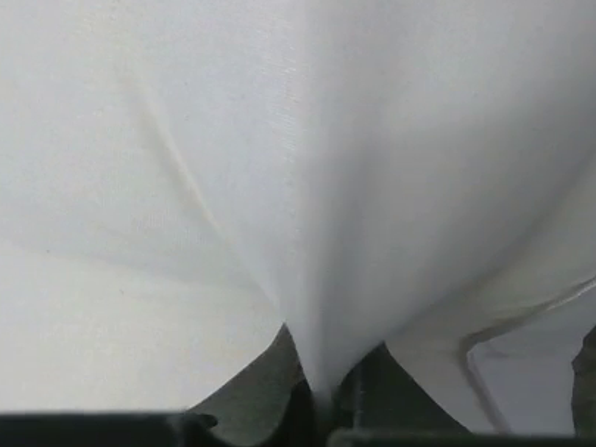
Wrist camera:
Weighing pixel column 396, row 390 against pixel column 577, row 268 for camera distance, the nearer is pixel column 396, row 390.
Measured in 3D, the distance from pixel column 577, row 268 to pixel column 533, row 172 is 3 cm.
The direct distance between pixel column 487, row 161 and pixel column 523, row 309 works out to 4 cm.
